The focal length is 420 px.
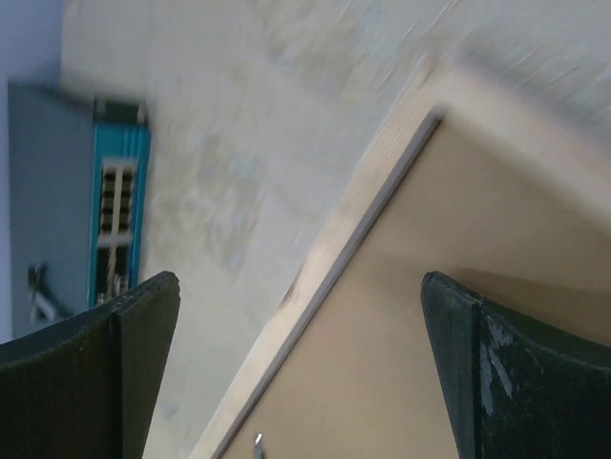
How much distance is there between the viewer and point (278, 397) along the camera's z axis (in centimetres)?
22.7

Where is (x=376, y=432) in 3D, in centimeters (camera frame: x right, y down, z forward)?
(3.1, 9.0, 18.2)

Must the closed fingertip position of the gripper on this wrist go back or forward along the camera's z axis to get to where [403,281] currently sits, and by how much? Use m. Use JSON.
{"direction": "forward", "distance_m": 0.026}

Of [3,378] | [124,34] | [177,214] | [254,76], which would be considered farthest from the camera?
[124,34]

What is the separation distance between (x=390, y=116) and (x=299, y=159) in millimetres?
57

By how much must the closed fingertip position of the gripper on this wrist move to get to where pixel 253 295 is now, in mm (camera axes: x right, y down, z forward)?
(-30, 22, 104)

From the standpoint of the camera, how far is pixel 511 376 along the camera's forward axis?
8.6cm

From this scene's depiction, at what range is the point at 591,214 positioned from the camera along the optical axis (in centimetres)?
12.9

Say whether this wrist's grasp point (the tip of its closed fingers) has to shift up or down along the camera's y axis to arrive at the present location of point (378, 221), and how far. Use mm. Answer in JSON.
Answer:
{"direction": "up", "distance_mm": 21}

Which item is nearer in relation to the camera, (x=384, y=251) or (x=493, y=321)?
(x=493, y=321)

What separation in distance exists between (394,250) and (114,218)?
9.94 inches

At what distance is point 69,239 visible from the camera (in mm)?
367

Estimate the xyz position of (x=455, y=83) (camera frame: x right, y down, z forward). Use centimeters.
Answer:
(5.6, -5.5, 15.6)

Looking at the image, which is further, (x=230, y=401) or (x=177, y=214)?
(x=177, y=214)

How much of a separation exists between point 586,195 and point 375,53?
101mm

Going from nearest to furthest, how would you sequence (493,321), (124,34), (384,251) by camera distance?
(493,321) < (384,251) < (124,34)

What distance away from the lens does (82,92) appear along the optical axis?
0.436 m

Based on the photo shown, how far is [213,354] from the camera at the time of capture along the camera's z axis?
0.292 metres

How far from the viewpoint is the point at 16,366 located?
0.065 metres

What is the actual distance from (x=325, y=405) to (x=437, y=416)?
6.1cm

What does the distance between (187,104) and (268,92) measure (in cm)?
8.6

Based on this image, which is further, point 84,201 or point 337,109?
point 84,201

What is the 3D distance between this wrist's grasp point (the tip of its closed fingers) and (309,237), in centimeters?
6.8

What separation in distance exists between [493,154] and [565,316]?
0.060 metres

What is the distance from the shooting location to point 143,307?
11.5 centimetres

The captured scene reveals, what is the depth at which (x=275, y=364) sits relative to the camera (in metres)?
0.225

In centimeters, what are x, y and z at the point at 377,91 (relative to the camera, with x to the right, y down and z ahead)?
(3.1, -6.0, 18.1)
